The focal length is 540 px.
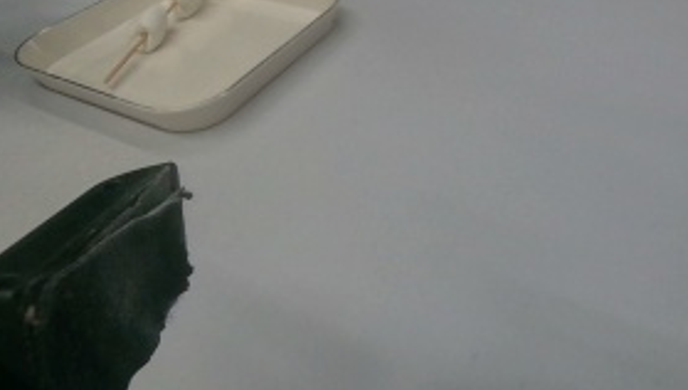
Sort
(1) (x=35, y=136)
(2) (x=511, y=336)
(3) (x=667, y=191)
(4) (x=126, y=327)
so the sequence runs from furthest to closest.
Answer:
1. (1) (x=35, y=136)
2. (3) (x=667, y=191)
3. (2) (x=511, y=336)
4. (4) (x=126, y=327)

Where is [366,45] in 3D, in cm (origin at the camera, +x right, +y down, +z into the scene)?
(1.4, -8.9, 31.5)

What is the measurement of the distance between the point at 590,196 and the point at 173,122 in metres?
0.19

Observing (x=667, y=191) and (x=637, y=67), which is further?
(x=637, y=67)

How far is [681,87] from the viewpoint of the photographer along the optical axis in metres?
0.25

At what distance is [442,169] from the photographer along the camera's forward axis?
23.2 cm

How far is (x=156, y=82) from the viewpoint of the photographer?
30.6 centimetres

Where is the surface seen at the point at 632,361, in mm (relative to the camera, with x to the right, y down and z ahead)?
(89, 51, 162)

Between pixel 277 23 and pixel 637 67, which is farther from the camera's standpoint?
pixel 277 23

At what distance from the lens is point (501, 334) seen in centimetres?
17.5

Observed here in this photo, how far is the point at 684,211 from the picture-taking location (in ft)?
0.65

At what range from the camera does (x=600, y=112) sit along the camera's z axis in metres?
0.25

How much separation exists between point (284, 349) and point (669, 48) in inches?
10.19

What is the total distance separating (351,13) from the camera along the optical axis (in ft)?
1.14

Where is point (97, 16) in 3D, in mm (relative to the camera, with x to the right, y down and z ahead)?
(-158, -115, 349)

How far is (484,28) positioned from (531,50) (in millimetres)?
37

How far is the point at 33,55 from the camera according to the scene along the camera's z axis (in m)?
0.32

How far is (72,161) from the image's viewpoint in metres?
0.27

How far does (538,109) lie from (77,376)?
23.5 centimetres

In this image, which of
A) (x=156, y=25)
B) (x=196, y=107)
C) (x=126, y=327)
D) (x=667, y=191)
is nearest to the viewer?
(x=126, y=327)

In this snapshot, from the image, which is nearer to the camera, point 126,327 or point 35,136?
point 126,327

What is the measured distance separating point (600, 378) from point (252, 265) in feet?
0.41

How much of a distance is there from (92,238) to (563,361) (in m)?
0.15
